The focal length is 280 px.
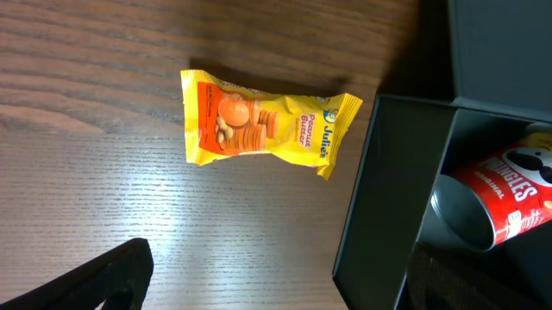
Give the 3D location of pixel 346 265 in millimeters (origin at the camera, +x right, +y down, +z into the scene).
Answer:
(63, 101, 254)

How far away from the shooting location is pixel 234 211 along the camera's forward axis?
0.235m

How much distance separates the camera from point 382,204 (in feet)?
0.697

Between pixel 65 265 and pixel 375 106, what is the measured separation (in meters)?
0.279

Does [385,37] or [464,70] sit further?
[385,37]

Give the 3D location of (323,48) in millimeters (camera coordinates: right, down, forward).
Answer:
(35, -81, 211)

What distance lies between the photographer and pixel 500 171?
0.698ft

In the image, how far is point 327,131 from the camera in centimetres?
19.9

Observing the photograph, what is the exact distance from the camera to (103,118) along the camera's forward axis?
0.194m

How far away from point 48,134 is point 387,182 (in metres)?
0.242

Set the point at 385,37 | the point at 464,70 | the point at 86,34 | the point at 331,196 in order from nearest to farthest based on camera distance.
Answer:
the point at 464,70 → the point at 86,34 → the point at 385,37 → the point at 331,196

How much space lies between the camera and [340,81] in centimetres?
22.1

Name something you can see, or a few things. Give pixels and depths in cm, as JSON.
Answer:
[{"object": "box wall", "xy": [389, 189], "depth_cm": 20.7}, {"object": "packet", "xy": [262, 125], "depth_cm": 18.5}]

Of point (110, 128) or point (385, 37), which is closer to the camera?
point (110, 128)

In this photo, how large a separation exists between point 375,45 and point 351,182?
116 mm

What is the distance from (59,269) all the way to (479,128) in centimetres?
37.8

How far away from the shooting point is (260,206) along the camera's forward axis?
0.238 m

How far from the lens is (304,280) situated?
272 mm
